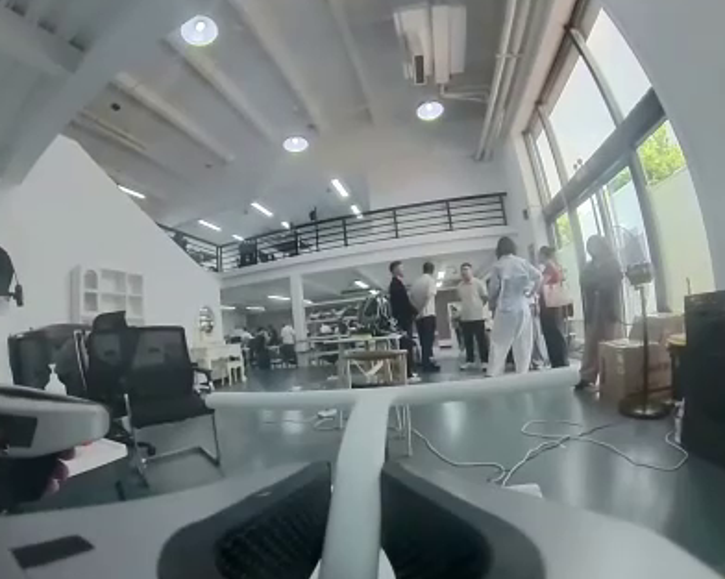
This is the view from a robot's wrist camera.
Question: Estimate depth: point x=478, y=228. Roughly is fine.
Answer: 18 feet

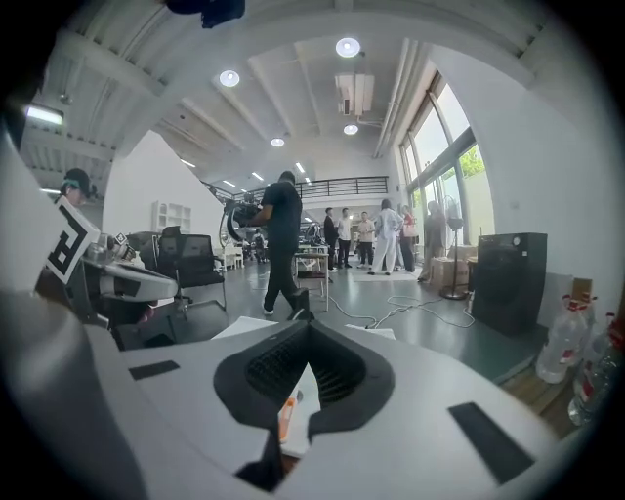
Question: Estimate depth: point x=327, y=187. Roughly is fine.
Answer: 19 feet

